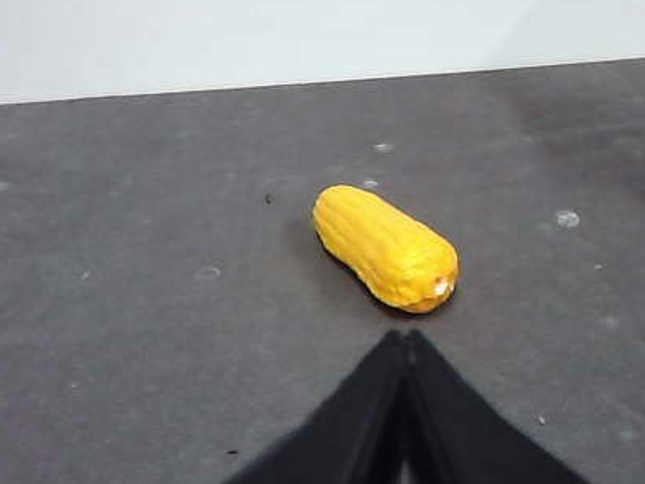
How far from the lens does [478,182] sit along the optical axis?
1.695 ft

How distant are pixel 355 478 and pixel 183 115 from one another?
642mm

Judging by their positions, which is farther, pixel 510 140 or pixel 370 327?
pixel 510 140

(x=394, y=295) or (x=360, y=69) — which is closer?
(x=394, y=295)

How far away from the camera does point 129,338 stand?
394 millimetres

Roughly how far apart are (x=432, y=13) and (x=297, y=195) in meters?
0.311

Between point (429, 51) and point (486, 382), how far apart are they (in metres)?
0.493

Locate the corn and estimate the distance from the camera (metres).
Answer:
(384,247), 0.381 metres

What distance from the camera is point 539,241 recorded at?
43.9 centimetres

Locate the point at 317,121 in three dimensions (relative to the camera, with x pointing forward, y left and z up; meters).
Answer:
(0.652, 0.004, 0.109)

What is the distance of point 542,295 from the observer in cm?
38.8

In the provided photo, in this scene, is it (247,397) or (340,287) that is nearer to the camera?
(247,397)

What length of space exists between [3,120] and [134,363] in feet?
1.452

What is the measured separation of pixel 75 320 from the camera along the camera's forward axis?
414 mm

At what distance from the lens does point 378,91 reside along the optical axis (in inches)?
28.19

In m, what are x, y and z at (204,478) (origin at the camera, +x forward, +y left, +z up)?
(0.305, 0.047, -0.095)

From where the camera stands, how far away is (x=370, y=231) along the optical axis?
1.307 ft

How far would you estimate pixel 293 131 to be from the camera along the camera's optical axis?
0.638 m
